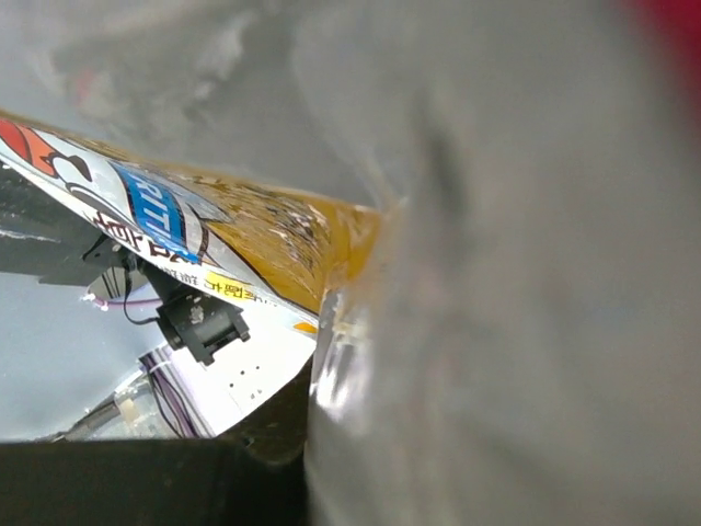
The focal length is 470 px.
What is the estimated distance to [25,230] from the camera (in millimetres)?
423

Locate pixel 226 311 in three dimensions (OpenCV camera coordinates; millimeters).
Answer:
(-143, 56, 549)

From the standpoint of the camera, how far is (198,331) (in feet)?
1.747

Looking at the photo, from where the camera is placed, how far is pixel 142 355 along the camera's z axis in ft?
2.840

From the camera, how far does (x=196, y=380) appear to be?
86.6 centimetres

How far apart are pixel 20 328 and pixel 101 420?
553mm

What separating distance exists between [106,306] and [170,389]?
0.309m

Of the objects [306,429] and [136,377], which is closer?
[306,429]

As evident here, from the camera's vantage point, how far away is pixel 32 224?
42.1 cm

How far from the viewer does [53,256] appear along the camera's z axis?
472 mm

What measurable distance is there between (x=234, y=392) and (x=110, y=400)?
294 millimetres

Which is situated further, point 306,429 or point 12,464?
point 306,429

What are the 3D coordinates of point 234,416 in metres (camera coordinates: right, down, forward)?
(-0.204, 0.273, 0.838)

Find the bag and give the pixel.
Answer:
[558, 273]

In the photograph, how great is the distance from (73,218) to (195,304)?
0.157 metres

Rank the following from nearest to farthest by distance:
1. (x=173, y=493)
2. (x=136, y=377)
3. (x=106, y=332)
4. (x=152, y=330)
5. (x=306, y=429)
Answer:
(x=173, y=493) < (x=306, y=429) < (x=106, y=332) < (x=152, y=330) < (x=136, y=377)

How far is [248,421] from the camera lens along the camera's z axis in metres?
0.085

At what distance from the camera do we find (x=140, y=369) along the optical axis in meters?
0.906
